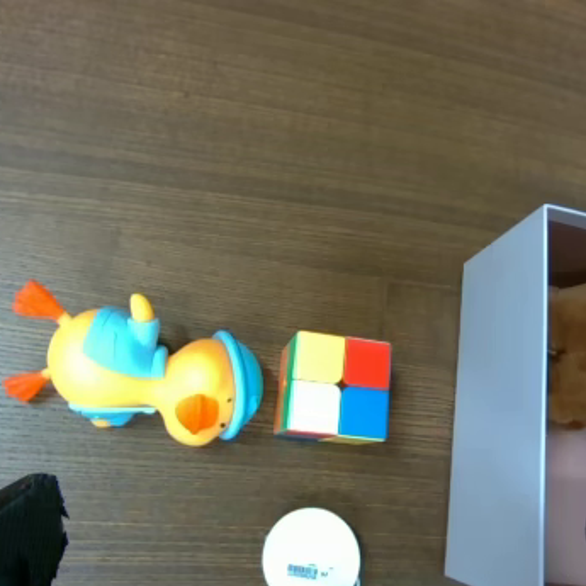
The glossy yellow-and-blue toy is on the left or the right of the end effector?
Left

Compute the distance from the fingertips to the colour cube.
0.18 metres

